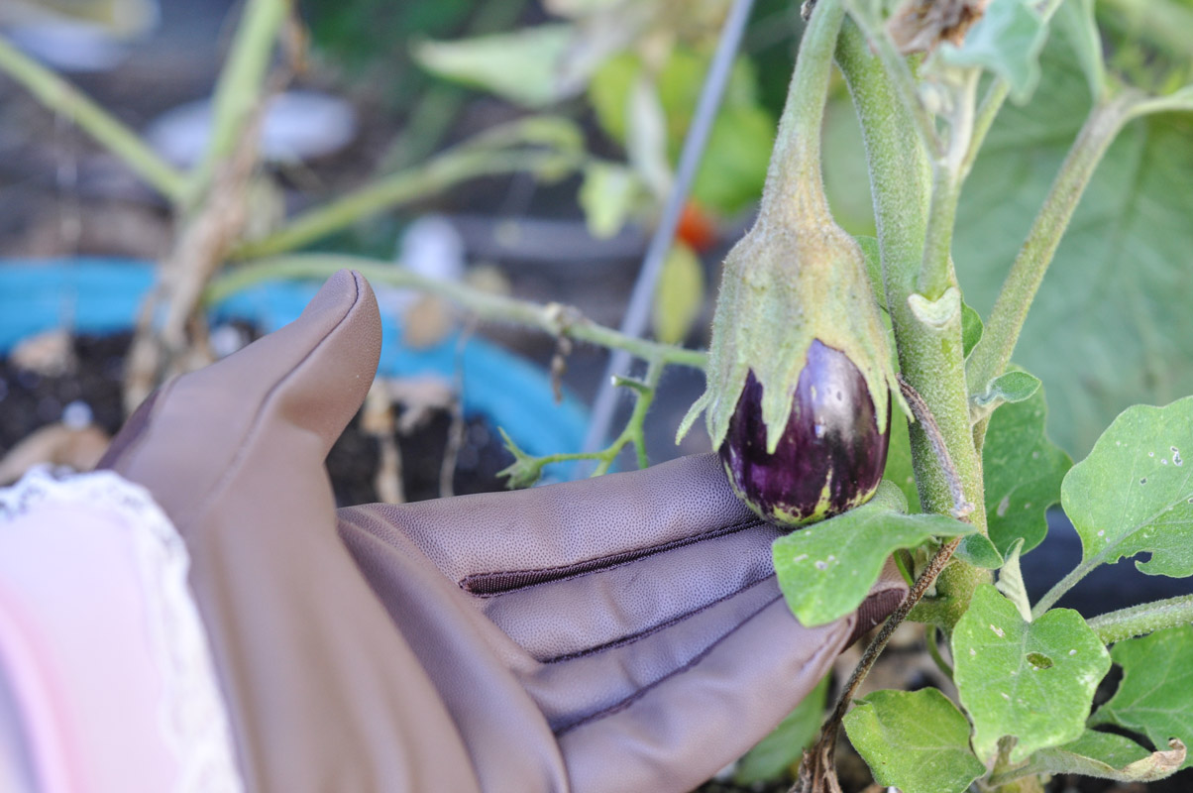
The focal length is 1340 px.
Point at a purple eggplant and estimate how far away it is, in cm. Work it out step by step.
Position in the image: (808, 444)
Opposite edges: (753, 509), (863, 378)
Span in the image = √((863 - 753)² + (509 - 378)²) = 171 px
True span ≈ 3.8 cm
Depth = focal length × true span / span in the image = 1340 × 3.8 / 171 = 29.8 cm
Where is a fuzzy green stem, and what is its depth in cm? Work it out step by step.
Position in the image: (899, 280)
Opposite edges: (855, 27), (960, 614)
Span in the image = √((960 - 855)² + (614 - 27)²) = 596 px
True span ≈ 13.5 cm
Depth = focal length × true span / span in the image = 1340 × 13.5 / 596 = 30.4 cm
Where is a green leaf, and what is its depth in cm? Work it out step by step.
Position in the image: (849, 554)
Opposite edges: (783, 593), (945, 516)
Span in the image = √((945 - 783)² + (593 - 516)²) = 179 px
True span ≈ 3.7 cm
Depth = focal length × true span / span in the image = 1340 × 3.7 / 179 = 27.7 cm
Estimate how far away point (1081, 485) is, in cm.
32.1
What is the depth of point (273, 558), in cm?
28.4
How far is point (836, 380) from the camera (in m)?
0.290
